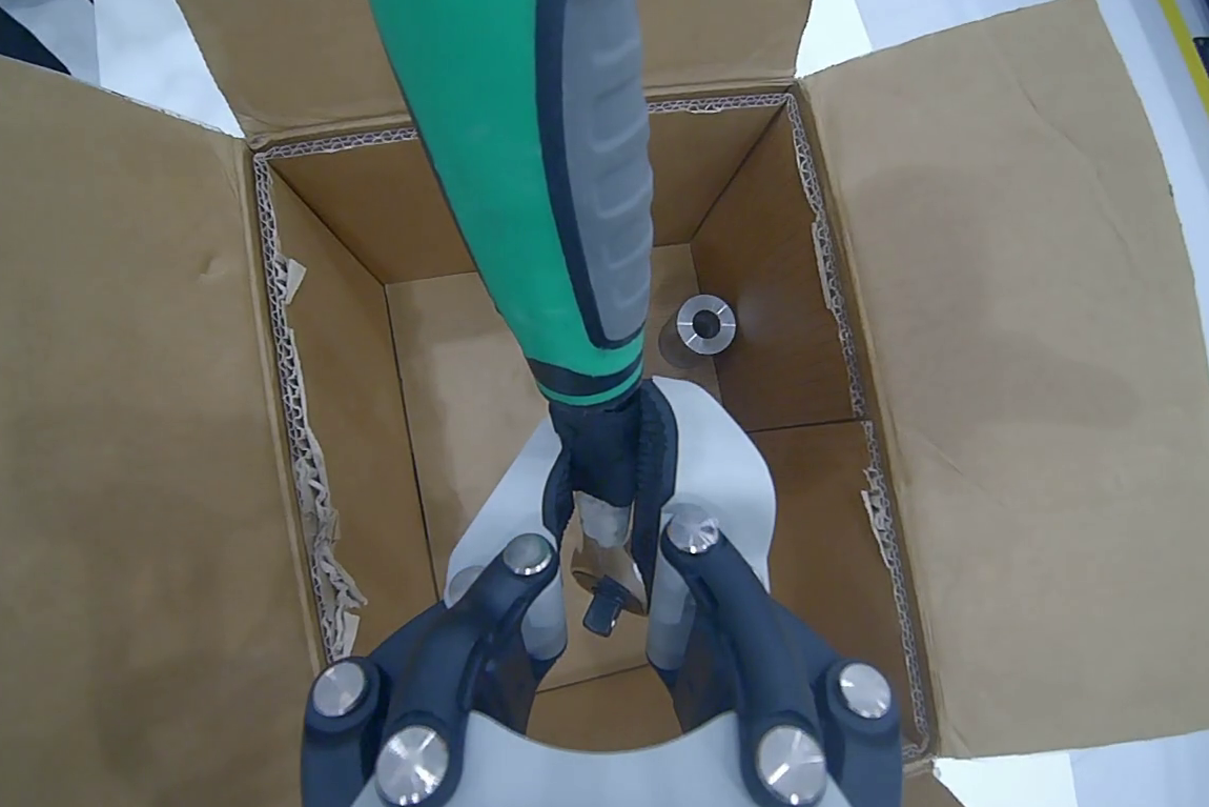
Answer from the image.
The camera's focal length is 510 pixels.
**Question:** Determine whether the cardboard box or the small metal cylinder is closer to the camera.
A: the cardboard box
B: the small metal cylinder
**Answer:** A

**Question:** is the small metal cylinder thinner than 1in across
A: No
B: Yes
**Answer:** A

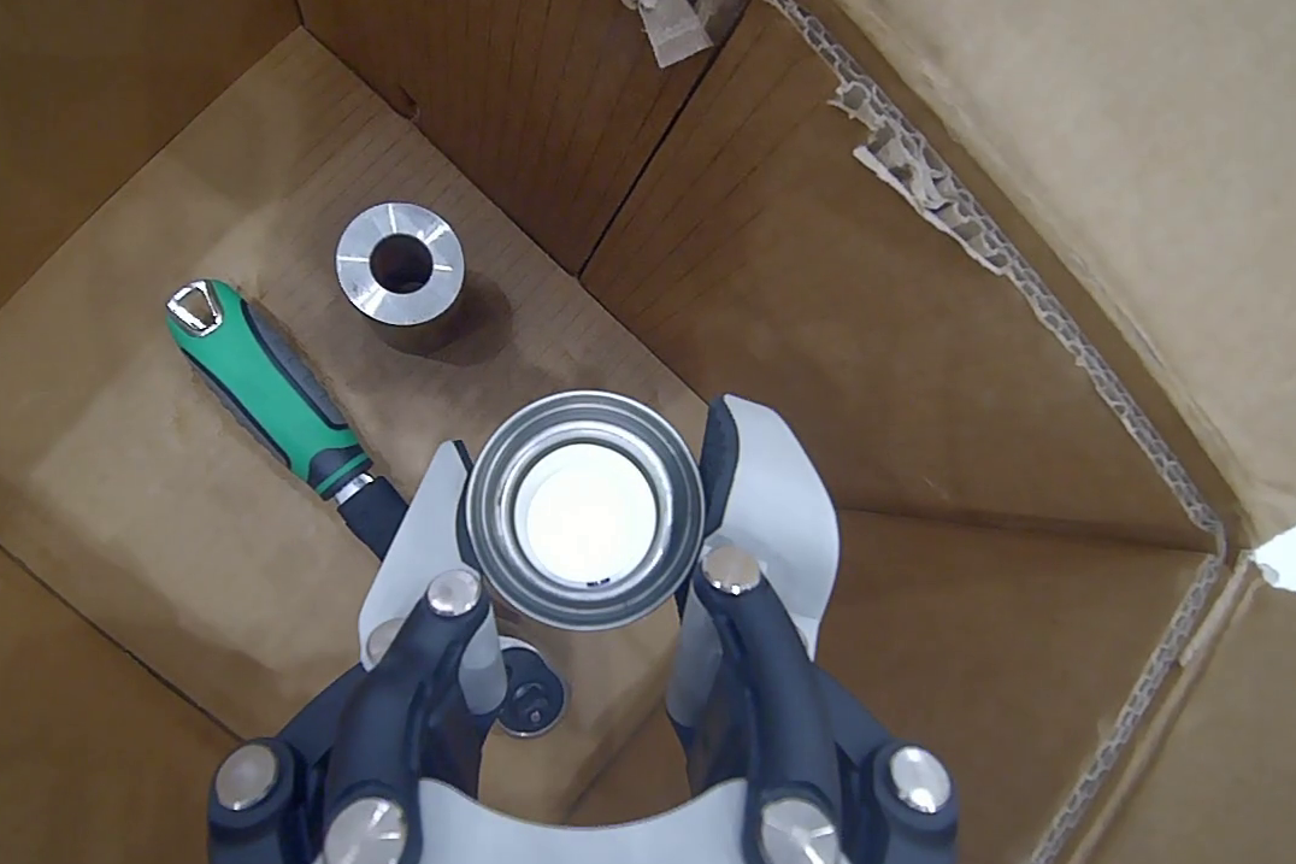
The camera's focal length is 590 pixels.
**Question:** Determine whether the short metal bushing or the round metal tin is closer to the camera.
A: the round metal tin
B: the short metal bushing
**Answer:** A

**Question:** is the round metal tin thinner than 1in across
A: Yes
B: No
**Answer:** B

